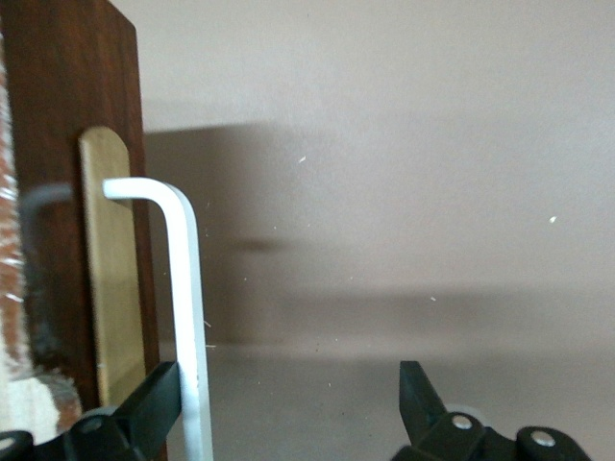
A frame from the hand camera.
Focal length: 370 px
[INFO] pixel (x=405, y=346) camera distance (cm): 28.5
[INFO] range to the handle seen at (x=187, y=316) (cm): 13.8
[INFO] pixel (x=413, y=48) range from camera (cm): 27.3
[INFO] depth at pixel (x=48, y=276) (cm): 12.5
[INFO] camera depth of pixel (x=245, y=48) (cm): 28.7
[INFO] pixel (x=265, y=97) distance from lens (cm): 28.7
[INFO] pixel (x=513, y=249) depth (cm): 27.2
